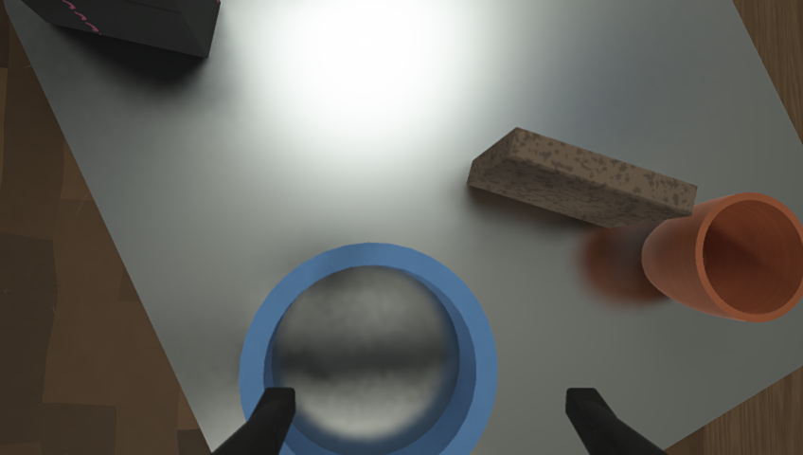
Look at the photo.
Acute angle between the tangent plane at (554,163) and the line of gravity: 89°
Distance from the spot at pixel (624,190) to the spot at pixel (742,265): 8.5 centimetres
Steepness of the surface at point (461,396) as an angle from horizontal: 90°
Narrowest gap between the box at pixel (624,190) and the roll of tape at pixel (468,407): 3.7 centimetres
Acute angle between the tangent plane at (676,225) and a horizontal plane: 83°
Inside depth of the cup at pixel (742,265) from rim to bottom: 4.0 centimetres
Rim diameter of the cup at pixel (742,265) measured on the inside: 4.1 centimetres
